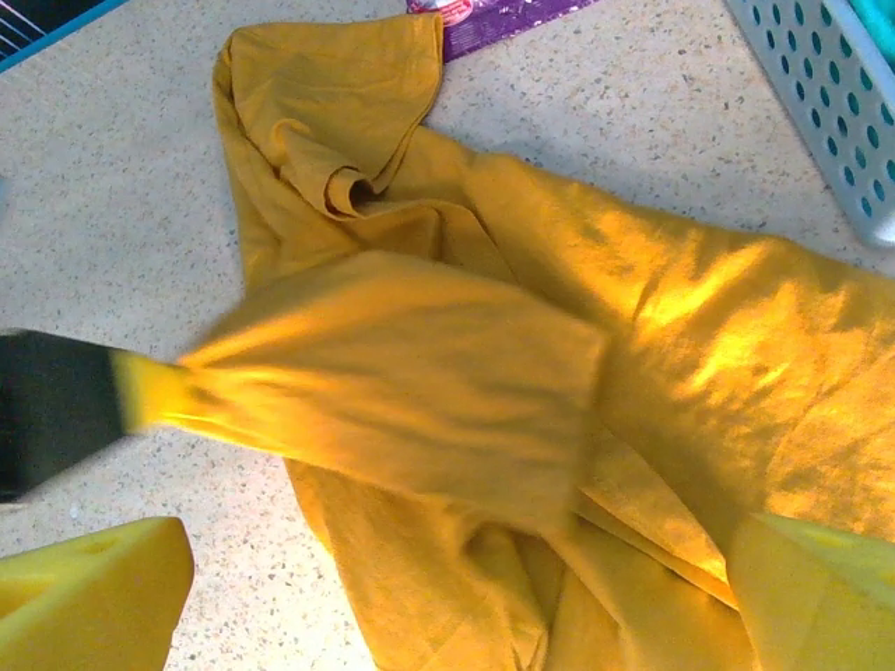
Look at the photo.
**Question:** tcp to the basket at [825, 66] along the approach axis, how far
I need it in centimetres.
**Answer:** 15.9 cm

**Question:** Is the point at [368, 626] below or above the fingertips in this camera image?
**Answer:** below

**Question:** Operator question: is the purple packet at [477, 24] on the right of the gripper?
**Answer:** yes

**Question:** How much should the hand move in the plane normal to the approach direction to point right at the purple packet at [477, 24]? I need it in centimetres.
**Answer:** right 1.3 cm, up 9.8 cm

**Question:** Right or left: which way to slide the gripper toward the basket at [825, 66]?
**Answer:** right

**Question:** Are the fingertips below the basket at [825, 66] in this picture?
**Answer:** yes

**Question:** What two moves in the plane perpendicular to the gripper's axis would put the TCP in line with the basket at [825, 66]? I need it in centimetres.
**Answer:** right 13.8 cm, up 7.5 cm

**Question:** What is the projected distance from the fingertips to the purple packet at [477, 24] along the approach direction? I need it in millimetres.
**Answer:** 295 mm

